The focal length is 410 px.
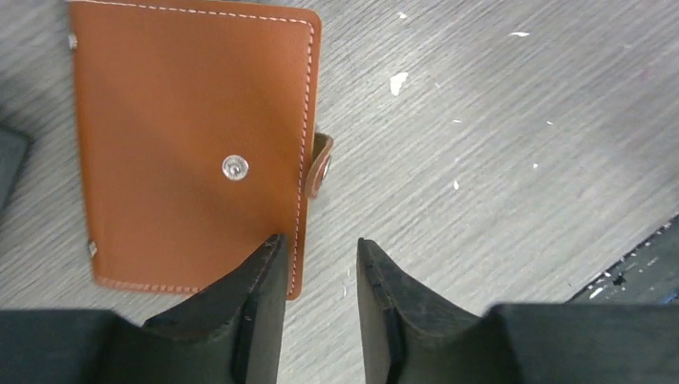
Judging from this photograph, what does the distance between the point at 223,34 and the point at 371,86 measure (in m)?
0.07

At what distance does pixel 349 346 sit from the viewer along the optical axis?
0.22 meters

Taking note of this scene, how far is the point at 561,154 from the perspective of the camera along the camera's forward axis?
0.748 feet

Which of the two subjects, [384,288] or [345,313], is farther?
[345,313]

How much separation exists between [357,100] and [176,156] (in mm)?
79

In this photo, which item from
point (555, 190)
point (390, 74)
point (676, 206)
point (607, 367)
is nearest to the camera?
point (607, 367)

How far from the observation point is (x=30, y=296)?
16.0 cm

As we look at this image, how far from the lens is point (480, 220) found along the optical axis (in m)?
0.22

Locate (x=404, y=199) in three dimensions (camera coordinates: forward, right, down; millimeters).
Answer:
(204, 32, 4)

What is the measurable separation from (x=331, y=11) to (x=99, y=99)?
0.299 feet

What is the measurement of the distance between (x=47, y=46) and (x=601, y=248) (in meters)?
0.31

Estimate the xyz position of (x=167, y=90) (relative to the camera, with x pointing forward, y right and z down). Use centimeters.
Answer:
(13.4, -5.7, -3.4)

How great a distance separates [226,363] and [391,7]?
0.504ft

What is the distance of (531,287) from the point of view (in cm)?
25.6

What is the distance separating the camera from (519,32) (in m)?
0.19

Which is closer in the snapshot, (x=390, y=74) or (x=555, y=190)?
(x=390, y=74)

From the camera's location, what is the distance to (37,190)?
0.487 feet

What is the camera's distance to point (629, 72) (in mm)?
225

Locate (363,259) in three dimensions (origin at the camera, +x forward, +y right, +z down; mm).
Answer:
(122, 7, 20)

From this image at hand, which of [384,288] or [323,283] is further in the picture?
[323,283]

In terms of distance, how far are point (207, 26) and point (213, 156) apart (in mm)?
43

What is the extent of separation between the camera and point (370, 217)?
0.658 ft

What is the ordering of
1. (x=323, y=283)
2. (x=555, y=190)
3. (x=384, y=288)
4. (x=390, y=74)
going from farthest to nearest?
(x=555, y=190)
(x=323, y=283)
(x=390, y=74)
(x=384, y=288)
